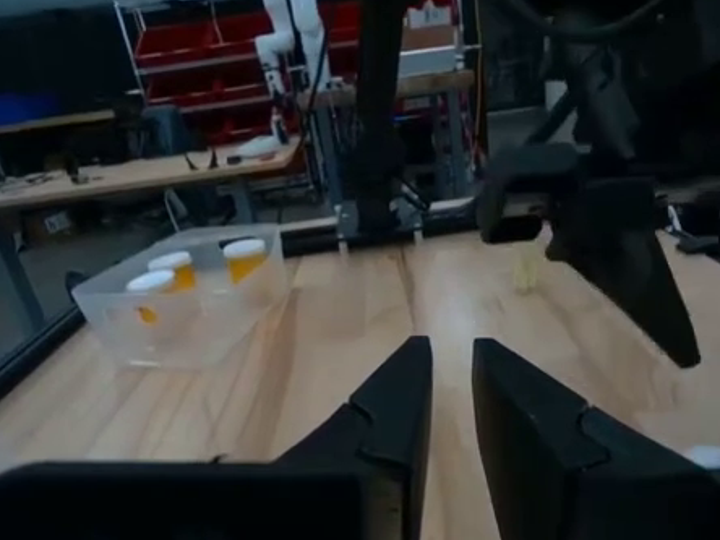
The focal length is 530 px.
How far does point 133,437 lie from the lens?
0.420 m

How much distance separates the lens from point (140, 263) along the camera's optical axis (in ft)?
1.985

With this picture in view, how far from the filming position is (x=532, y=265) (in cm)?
55.0

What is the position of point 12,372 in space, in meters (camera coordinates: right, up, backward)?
(-0.337, -0.100, -0.543)

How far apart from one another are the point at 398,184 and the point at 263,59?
1.886 m

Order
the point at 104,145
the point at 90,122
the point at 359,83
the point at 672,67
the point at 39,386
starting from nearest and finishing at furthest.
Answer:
the point at 672,67
the point at 39,386
the point at 359,83
the point at 104,145
the point at 90,122

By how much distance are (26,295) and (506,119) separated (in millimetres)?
3868

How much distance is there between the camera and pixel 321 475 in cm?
3.7

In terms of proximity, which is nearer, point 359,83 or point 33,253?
point 359,83

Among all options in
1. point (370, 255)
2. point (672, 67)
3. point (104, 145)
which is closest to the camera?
point (672, 67)

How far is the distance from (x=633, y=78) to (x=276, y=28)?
2358 mm

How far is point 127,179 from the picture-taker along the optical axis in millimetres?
2370

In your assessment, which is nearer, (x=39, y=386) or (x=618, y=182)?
(x=618, y=182)

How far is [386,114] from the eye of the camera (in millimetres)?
651

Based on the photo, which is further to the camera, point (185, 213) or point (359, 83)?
point (185, 213)

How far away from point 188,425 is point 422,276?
0.311m

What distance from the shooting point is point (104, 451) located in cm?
40.9

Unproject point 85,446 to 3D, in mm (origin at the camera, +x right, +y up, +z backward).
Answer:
(-209, -136, -420)

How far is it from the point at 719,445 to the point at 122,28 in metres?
5.235

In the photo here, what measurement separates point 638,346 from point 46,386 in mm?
541

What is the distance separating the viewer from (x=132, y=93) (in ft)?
15.560

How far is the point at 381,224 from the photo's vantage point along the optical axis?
0.751 m

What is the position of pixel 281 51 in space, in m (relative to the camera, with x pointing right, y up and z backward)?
(-0.339, 0.963, -2.356)
